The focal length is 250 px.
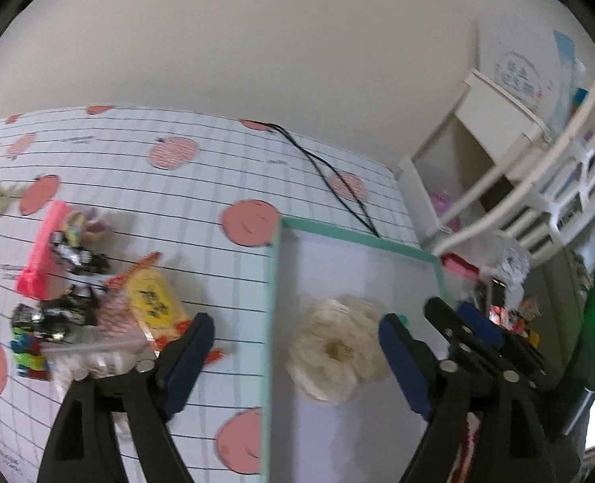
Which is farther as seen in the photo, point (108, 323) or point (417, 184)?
point (417, 184)

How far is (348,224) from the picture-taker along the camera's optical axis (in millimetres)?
317

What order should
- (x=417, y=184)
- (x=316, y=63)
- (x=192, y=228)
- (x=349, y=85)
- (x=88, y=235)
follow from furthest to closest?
(x=417, y=184) → (x=349, y=85) → (x=316, y=63) → (x=192, y=228) → (x=88, y=235)

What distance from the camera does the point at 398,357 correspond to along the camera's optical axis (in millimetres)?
82

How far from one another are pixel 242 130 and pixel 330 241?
223 mm

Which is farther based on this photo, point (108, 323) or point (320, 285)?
point (320, 285)

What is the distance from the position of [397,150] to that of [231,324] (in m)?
0.497

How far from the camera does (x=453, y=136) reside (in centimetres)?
46.3

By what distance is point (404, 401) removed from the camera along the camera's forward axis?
0.667 ft

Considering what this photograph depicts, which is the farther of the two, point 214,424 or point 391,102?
point 391,102

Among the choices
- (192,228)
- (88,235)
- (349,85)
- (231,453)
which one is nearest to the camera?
(231,453)

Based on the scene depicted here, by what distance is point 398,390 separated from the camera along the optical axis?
208mm

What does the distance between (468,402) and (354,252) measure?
23.6cm

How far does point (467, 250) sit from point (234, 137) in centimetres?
40.3

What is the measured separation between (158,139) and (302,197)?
218mm

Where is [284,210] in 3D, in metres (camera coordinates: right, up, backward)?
(-0.016, 0.036, -0.288)

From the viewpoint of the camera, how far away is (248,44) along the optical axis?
29.4 centimetres

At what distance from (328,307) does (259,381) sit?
0.087 metres

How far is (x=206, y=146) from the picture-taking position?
0.301m

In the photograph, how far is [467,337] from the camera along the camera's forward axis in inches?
4.49

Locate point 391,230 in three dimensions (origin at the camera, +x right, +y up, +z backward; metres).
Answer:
(0.140, 0.017, -0.347)

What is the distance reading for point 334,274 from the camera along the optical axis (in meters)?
0.257

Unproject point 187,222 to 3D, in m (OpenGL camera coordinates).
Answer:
(-0.113, 0.021, -0.233)
